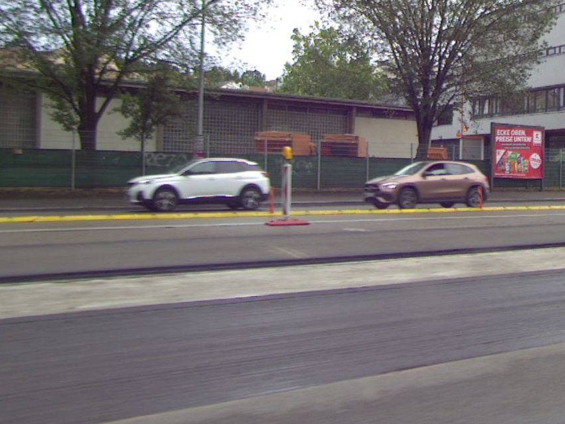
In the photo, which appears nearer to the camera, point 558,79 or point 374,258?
point 374,258

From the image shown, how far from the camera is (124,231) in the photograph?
1173 centimetres

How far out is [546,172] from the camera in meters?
34.7

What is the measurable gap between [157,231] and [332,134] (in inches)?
978

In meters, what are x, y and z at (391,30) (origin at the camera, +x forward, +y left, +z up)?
(30.58, -5.24, 8.34)

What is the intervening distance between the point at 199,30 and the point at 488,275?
699 inches

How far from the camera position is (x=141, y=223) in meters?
13.4

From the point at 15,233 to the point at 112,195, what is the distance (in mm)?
12456

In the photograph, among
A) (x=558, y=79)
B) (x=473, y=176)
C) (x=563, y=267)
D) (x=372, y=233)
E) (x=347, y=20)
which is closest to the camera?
(x=563, y=267)

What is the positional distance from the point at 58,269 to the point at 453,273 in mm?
4963

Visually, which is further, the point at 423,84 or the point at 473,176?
the point at 423,84

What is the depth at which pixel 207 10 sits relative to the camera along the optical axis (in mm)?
23952

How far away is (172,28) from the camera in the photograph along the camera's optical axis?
2295 cm

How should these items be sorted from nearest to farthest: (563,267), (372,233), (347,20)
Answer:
(563,267) < (372,233) < (347,20)

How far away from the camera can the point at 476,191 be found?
2029 cm

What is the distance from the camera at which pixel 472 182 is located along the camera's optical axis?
20441 mm

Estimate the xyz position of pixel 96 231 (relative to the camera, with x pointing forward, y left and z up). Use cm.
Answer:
(1174, 311, -30)

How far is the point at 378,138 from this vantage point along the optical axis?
42.8 metres

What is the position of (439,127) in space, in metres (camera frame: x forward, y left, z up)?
(65.47, -16.14, 8.28)

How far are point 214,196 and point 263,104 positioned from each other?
19.2 metres

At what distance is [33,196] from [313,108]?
21.4 m

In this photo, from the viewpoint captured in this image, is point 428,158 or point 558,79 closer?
point 428,158

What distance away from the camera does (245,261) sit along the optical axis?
9.30 metres
